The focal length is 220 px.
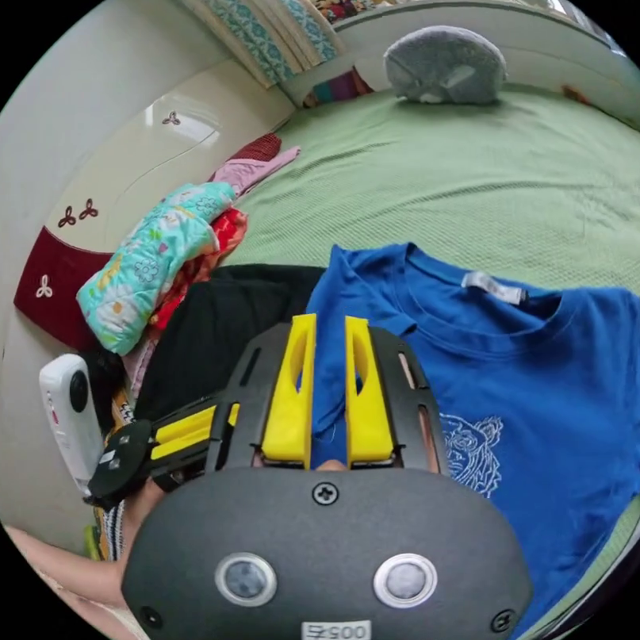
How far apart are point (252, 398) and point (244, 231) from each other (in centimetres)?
58.2

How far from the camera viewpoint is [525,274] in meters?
0.181

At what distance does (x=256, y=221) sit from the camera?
1.803ft

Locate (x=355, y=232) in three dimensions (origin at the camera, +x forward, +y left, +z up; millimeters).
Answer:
(332, -56, 137)

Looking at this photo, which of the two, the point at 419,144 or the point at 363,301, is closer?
the point at 363,301

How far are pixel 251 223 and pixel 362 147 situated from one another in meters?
0.357

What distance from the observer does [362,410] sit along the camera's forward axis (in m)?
0.071

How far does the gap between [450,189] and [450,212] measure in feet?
0.198

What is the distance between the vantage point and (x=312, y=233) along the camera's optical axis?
15.30 inches

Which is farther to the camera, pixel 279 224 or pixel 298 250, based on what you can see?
pixel 279 224

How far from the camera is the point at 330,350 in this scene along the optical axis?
0.809 ft

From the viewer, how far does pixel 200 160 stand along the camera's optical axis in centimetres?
73.6

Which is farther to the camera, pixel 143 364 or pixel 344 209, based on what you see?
pixel 143 364

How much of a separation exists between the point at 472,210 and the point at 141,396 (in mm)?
625

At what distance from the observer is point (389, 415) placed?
0.068 metres

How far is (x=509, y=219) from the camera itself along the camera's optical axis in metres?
0.216

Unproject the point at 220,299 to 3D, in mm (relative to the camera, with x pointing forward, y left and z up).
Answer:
(351, 167, 35)

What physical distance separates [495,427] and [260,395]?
204 millimetres

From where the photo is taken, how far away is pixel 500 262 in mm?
203

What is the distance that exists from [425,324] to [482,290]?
0.244ft

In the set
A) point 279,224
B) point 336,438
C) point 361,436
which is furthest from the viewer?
point 279,224

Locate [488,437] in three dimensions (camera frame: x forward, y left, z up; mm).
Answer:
(148, -150, -105)

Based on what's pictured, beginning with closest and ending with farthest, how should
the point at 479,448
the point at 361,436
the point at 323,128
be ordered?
the point at 361,436
the point at 479,448
the point at 323,128
